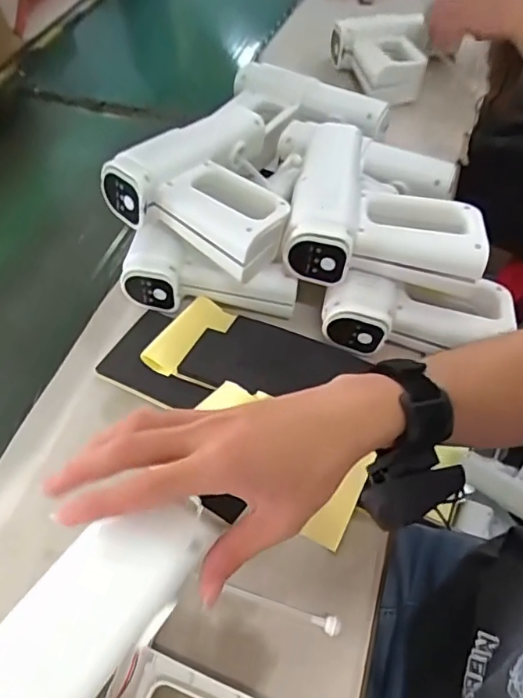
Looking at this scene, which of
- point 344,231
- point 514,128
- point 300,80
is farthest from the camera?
point 514,128

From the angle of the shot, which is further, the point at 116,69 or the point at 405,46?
the point at 116,69

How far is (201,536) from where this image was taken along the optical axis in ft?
0.911

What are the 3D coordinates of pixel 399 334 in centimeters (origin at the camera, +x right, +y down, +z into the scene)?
(13.6, -1.3, 53.1)

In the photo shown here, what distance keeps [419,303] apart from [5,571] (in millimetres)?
447

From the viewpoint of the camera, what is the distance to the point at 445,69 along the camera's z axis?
2.815 ft

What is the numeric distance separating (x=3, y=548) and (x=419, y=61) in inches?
31.26

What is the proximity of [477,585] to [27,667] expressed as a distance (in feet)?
1.308

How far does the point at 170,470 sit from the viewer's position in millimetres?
264

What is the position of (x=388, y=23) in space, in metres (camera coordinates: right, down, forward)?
(0.193, -0.494, 0.842)

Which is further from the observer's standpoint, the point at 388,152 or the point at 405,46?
the point at 405,46

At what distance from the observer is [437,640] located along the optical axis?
0.473 metres

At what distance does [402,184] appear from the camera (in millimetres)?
637

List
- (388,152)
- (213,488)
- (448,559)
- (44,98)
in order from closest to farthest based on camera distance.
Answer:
(213,488) < (448,559) < (388,152) < (44,98)

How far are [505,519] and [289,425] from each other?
982 mm

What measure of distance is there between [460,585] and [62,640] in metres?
0.389

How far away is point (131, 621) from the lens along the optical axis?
0.255m

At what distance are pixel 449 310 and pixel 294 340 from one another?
158mm

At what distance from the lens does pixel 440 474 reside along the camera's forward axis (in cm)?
34.6

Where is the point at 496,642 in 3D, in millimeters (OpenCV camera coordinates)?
(179, 224, 399)

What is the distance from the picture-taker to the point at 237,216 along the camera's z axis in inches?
19.65

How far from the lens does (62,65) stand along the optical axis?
3.797ft

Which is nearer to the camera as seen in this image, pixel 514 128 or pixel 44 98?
pixel 44 98
